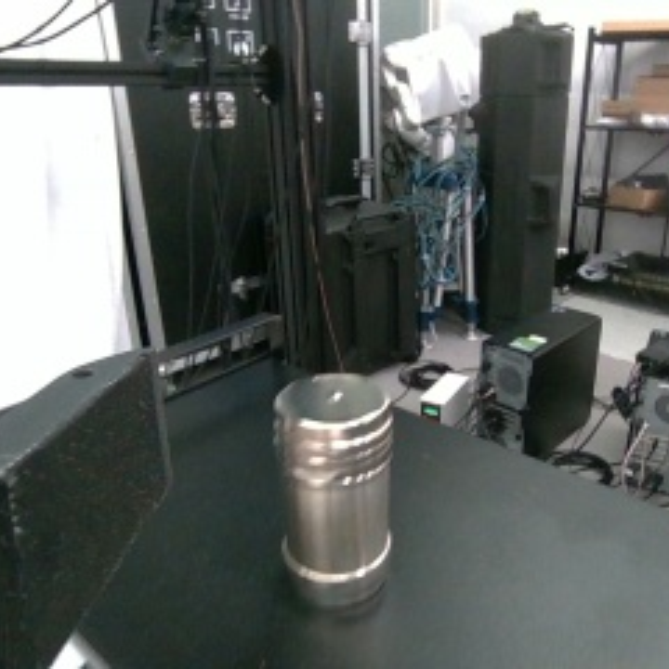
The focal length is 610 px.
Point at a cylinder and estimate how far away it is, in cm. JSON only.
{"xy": [333, 489], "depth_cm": 20.7}
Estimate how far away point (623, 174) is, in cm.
306.8
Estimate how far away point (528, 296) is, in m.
2.452
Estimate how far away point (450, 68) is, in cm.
254.1
